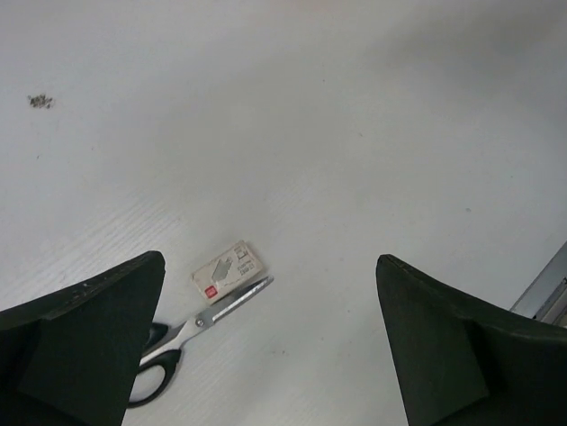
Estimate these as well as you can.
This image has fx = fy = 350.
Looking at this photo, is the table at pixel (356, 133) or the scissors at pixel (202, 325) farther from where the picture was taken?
the table
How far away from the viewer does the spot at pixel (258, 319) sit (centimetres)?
30.0 cm
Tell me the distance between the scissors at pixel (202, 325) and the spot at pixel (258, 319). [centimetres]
4.8 cm
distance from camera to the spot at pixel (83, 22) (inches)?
13.5 in
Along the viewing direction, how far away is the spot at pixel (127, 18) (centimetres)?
35.1 cm
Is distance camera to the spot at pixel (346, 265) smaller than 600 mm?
yep
